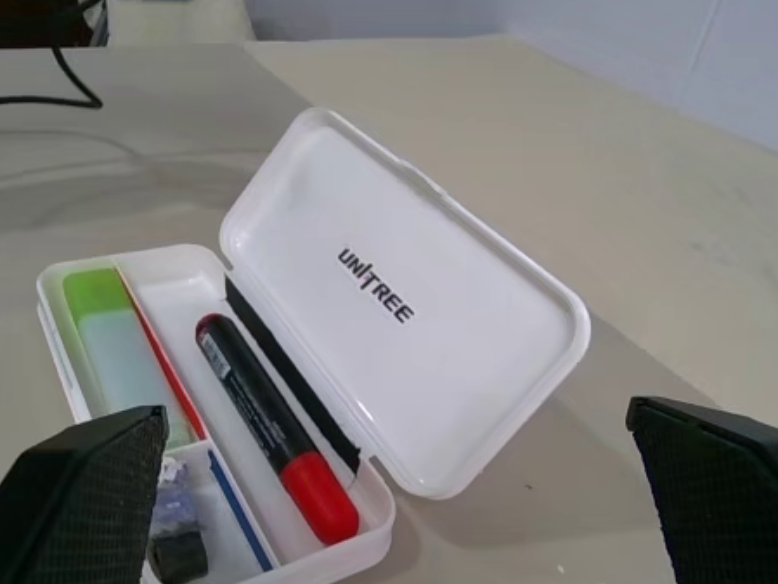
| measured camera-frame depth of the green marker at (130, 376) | 288 millimetres. |
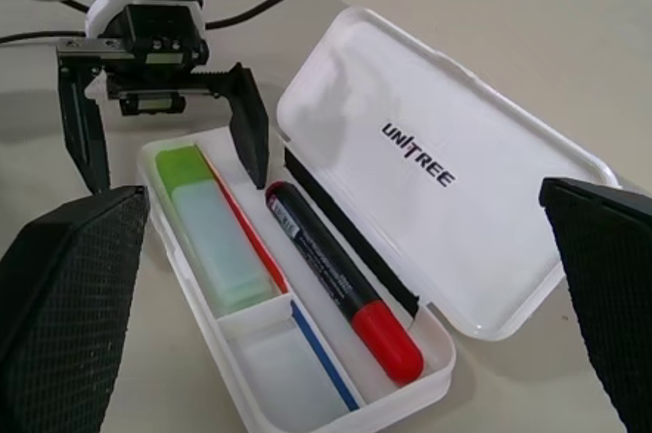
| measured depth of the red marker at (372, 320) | 253 millimetres. |
